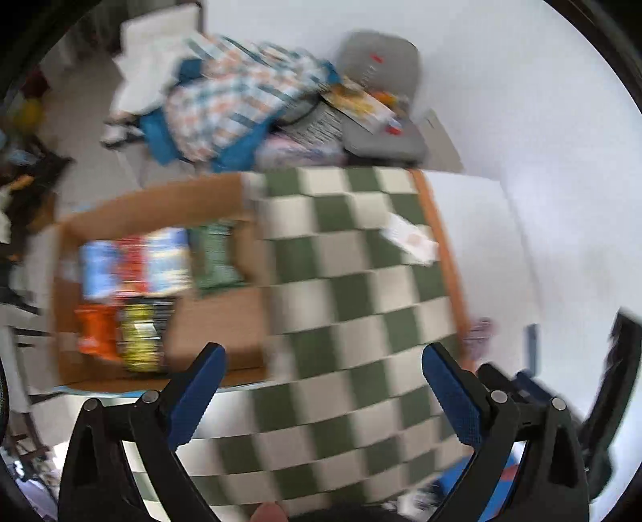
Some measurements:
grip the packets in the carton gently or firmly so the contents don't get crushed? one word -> Gently
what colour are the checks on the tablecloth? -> The checks are green and off-white.
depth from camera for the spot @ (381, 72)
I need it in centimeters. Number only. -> 77.1
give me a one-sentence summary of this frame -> Two black gripper arms with blue pads reach over a checked tablecloth next to an open carton of colourful packets, with chairs holding cloth and other items behind.
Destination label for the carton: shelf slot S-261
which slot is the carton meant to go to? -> Shelf slot S-261
